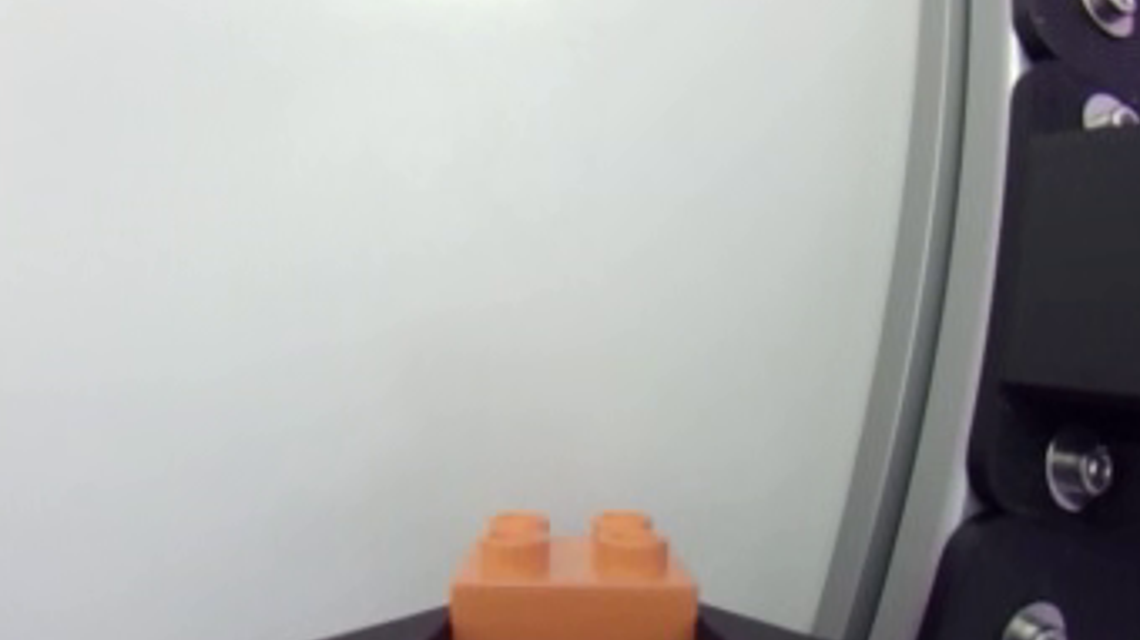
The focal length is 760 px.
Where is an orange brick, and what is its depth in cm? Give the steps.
Pixel: (571, 608)
Endpoints: (450, 614), (695, 614)
Span in pixels = 695 - 450 = 245 px
True span: about 3.1 cm
Depth = focal length * true span / span in pixels = 760 * 3.1 / 245 = 9.6 cm
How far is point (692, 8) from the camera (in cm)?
14.2
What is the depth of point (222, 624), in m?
0.139
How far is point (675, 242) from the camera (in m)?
0.144
